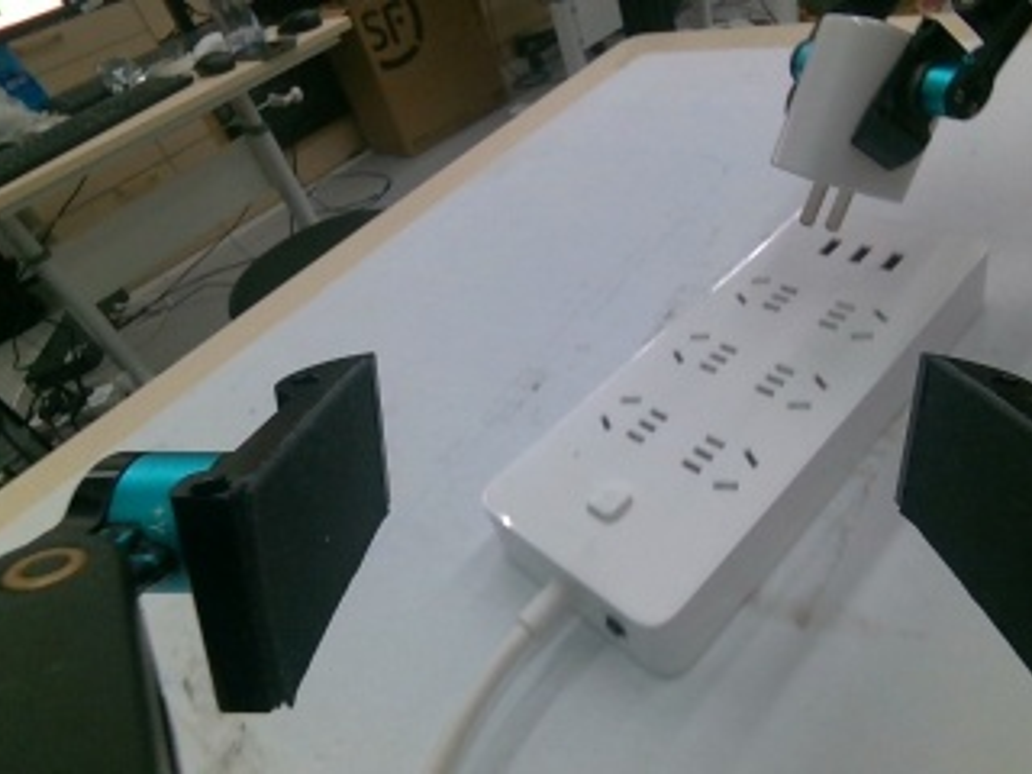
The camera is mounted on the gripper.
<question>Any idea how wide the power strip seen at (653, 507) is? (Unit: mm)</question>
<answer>Looks like 93 millimeters.</answer>
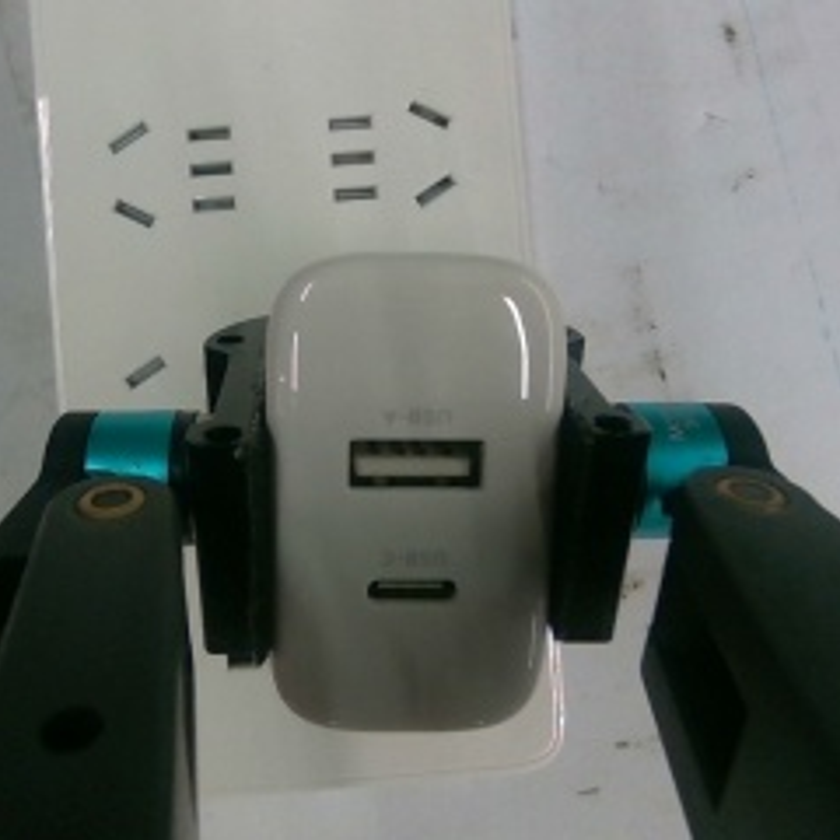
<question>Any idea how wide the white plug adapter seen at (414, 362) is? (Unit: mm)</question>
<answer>Looks like 33 millimeters.</answer>
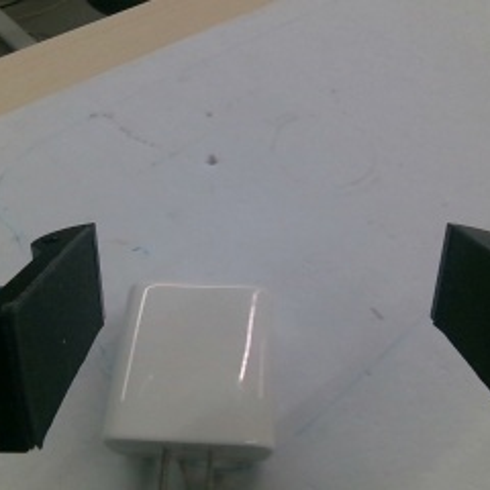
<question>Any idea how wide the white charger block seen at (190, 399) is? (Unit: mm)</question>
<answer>Looks like 42 millimeters.</answer>
